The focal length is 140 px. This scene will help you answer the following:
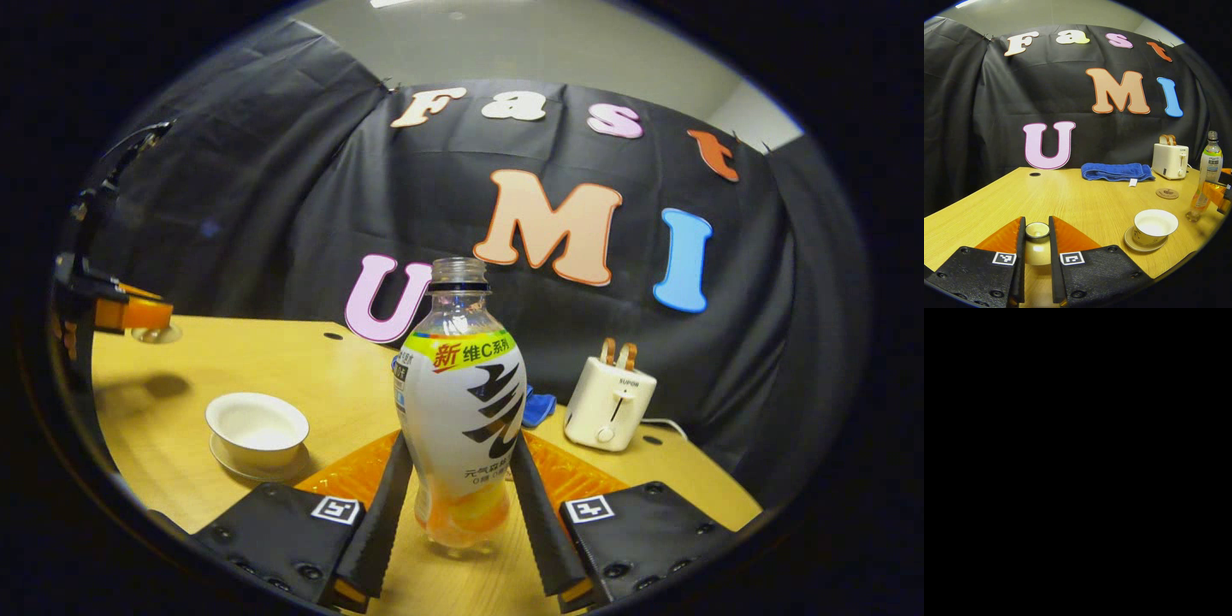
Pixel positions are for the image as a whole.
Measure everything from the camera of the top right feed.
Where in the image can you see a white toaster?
(1169, 160)

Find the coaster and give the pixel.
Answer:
(1167, 193)

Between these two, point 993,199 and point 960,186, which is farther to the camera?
point 960,186

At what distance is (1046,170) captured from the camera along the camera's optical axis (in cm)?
69.2

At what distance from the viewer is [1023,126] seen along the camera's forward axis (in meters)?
0.72

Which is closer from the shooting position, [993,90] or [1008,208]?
[1008,208]

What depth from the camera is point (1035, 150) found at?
2.407ft

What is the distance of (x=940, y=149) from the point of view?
38.6 centimetres

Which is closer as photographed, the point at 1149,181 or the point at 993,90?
the point at 1149,181

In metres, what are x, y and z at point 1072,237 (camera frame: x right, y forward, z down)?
(0.001, 0.098, 0.080)

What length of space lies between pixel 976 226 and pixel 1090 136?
2.180ft

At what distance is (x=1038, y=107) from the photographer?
2.340 ft

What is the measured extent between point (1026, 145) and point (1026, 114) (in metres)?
0.20

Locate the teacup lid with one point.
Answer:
[1037, 231]

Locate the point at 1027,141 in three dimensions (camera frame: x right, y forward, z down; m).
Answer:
(-0.276, 0.728, -0.085)

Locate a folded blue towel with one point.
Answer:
(1117,172)

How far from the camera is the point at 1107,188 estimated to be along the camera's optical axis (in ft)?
1.49

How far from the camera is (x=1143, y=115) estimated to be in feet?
2.27

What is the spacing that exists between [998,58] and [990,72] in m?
0.16

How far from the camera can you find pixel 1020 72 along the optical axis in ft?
2.21

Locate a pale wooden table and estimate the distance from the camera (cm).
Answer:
(1064, 200), 35.8 cm

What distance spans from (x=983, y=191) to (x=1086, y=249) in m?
0.40
